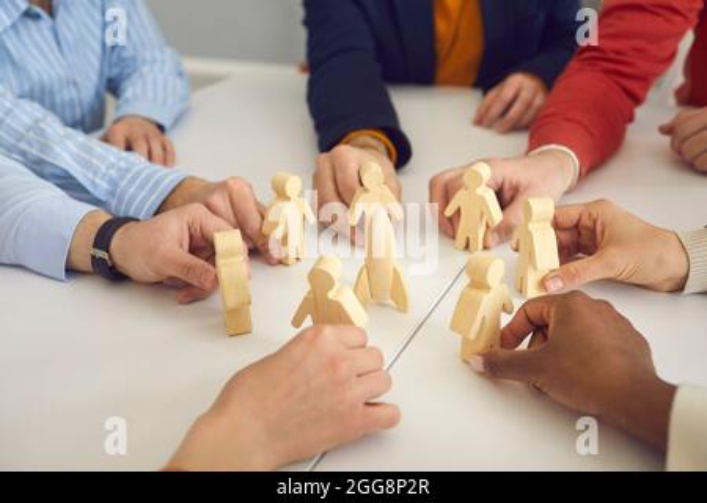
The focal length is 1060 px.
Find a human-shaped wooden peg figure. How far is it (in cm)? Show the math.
Pixel: (481, 305)
Edges: (468, 360), (489, 253)
Span in pixels = √((489 − 468)² + (360 − 253)²) = 109 px
Actual span ≈ 8.4 cm
Depth = focal length × actual span ÷ span in pixels = 1060 × 8.4 ÷ 109 = 81.7 cm
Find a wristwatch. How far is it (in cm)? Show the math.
Pixel: (104, 249)
Edges: (102, 277), (115, 217)
Span in pixels = √((115 − 102)² + (277 − 217)²) = 61 px
Actual span ≈ 5.4 cm
Depth = focal length × actual span ÷ span in pixels = 1060 × 5.4 ÷ 61 = 93.8 cm
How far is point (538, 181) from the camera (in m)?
1.023
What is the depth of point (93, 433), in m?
0.767
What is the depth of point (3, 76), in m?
1.207
